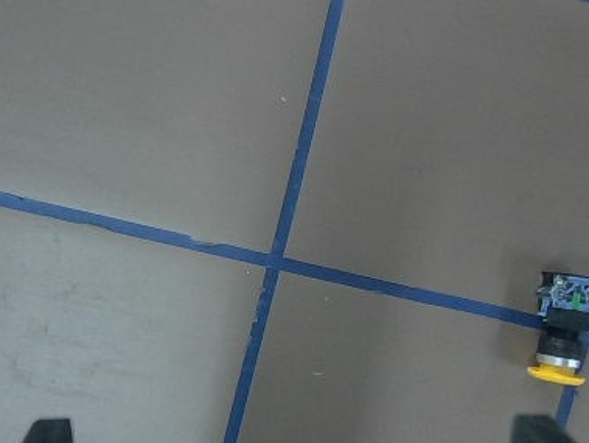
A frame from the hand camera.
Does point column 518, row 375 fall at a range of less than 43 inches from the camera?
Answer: Yes
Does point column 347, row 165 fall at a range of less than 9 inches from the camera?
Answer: No
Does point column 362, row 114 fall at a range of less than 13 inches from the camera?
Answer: No
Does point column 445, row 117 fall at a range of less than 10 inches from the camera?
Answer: No
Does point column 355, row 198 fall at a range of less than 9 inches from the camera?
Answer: No
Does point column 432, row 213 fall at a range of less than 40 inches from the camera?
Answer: Yes
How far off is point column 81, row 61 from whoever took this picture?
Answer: 19.8 inches
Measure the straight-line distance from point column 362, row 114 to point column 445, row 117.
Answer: 2.3 inches
